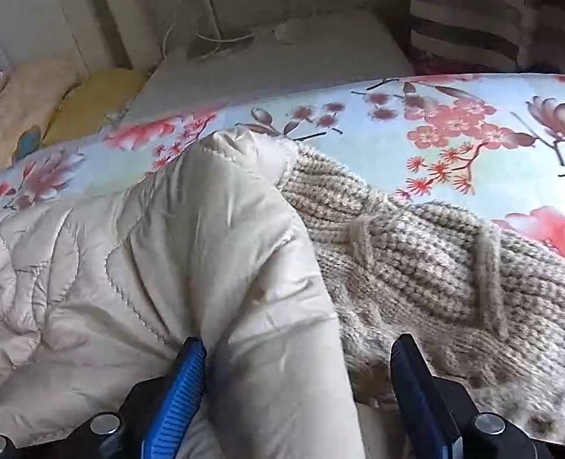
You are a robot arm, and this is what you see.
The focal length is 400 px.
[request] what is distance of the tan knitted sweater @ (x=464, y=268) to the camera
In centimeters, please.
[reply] 13.5
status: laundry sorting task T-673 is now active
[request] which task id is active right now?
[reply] the active task is T-673.
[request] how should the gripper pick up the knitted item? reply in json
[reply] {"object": "knitted item", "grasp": "pinch a thick fold of the fabric", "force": "gentle", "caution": "lift slowly so the yarn doesn't snag or stretch"}
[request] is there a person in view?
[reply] no, nobody in view
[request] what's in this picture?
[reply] a shiny beige quilted garment and a chunky knit one are lying on a flower-patterned surface, with a gripper's fingers at the bottom edge.
